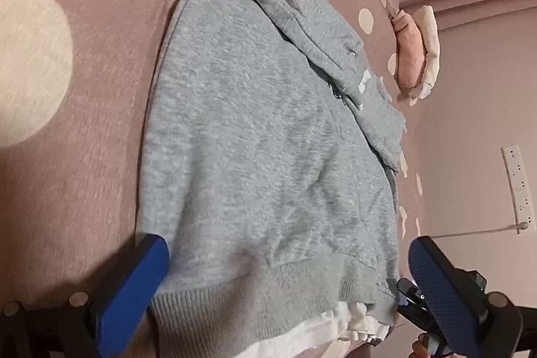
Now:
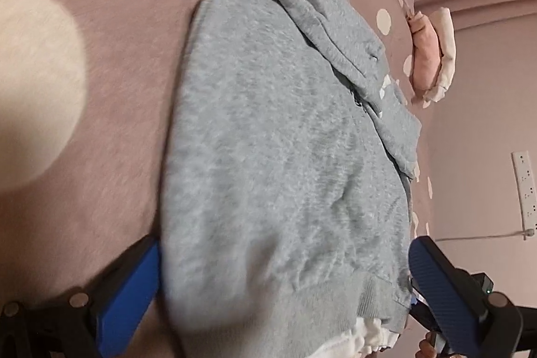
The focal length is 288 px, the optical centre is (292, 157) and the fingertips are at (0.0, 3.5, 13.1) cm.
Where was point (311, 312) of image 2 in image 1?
[287, 290]
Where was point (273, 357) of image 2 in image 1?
[245, 330]
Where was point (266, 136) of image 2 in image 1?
[238, 118]
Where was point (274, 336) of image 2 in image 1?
[246, 309]
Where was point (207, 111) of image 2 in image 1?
[184, 96]
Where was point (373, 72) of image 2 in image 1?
[350, 66]
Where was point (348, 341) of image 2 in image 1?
[330, 323]
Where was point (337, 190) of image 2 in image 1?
[312, 173]
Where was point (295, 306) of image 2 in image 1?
[270, 283]
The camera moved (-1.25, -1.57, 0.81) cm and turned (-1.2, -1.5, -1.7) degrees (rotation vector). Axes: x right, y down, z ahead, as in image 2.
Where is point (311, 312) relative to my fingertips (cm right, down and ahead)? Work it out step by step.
Same point in image 1: (287, 290)
Lens distortion: too large to triangulate
Depth ≈ 15.1 cm
Right of the camera ≈ 1.2 cm
Down from the camera ≈ 9.1 cm
From the fingertips = (right, down, depth) − fingertips = (1.2, 9.1, 15.1) − (0.0, 3.5, 13.1) = (1.2, 5.6, 2.0) cm
Between the fingers? no
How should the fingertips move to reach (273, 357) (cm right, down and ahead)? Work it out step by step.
Same point in image 1: (245, 330)
Lens distortion: too large to triangulate
Depth ≈ 11.5 cm
Right of the camera ≈ -0.9 cm
Down from the camera ≈ 9.7 cm
From the fingertips = (right, down, depth) − fingertips = (-0.9, 9.7, 11.5) − (0.0, 3.5, 13.1) = (-0.9, 6.2, -1.6) cm
Between the fingers? no
